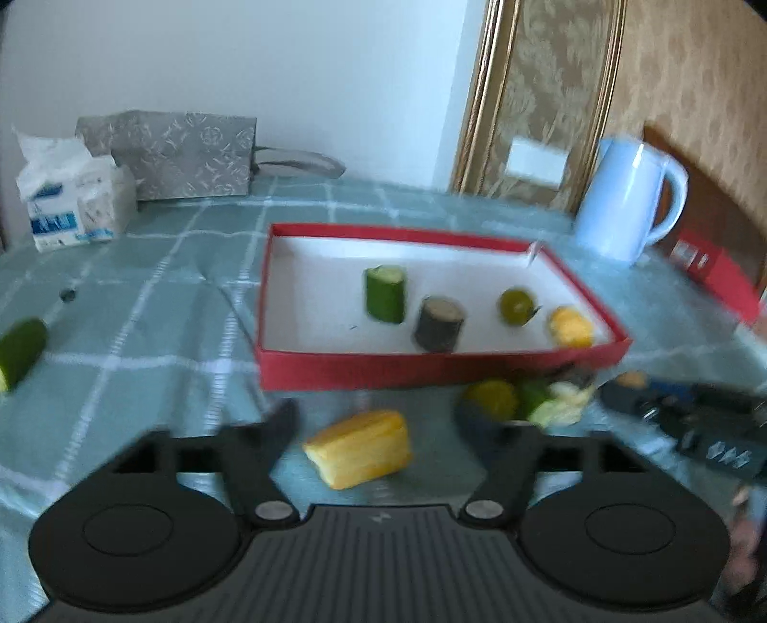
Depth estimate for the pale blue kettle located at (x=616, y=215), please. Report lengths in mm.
536mm
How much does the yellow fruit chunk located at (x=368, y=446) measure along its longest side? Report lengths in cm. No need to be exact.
5cm
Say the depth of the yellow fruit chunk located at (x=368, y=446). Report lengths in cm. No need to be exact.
17cm
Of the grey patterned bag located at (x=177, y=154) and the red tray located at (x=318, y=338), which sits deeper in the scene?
the grey patterned bag
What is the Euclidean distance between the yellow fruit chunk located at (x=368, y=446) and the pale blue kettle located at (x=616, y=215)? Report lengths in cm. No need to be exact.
63cm
